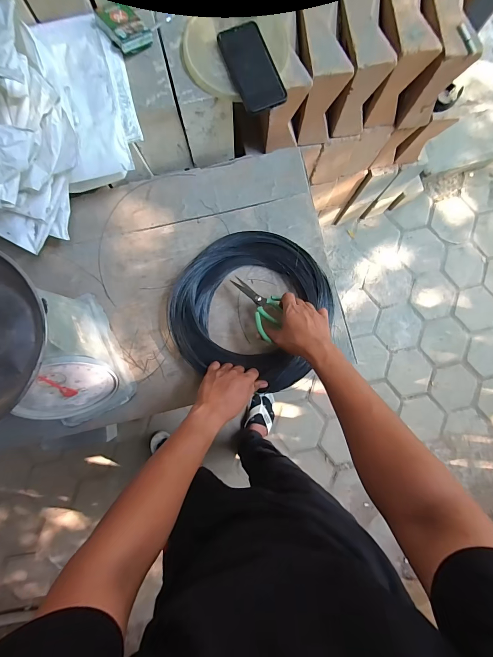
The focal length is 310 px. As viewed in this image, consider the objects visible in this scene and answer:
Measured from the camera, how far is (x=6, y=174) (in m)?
0.501

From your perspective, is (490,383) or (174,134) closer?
(174,134)

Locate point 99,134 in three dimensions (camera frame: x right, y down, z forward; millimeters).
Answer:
(-266, -350, 566)

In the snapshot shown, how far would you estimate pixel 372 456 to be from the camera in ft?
1.216

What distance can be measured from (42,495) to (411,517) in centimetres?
153.2

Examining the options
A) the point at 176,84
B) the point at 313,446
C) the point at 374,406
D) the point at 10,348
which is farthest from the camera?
the point at 313,446

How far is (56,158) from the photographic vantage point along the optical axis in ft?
1.735

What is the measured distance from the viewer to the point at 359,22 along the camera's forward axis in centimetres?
60.3

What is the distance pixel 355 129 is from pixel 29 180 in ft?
2.384

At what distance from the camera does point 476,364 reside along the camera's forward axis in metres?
1.407

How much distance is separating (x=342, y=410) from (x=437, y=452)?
128.1cm

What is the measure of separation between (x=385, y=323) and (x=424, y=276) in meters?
0.299

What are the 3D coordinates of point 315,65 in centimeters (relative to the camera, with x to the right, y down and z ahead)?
(12.9, -49.4, 59.1)

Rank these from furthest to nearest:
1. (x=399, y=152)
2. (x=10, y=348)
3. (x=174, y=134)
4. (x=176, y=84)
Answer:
(x=399, y=152) → (x=174, y=134) → (x=176, y=84) → (x=10, y=348)

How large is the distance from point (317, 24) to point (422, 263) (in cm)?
112.4

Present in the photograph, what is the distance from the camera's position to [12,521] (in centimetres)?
134.1

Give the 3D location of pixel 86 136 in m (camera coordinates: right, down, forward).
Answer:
(-0.286, -0.344, 0.563)

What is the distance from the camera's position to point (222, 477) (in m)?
1.314

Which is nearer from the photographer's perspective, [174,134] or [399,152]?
[174,134]

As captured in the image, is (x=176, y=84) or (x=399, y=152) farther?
(x=399, y=152)

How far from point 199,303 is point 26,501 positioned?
133.7 centimetres

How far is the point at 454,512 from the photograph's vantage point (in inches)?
11.52

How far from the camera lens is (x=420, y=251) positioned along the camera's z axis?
4.747 ft
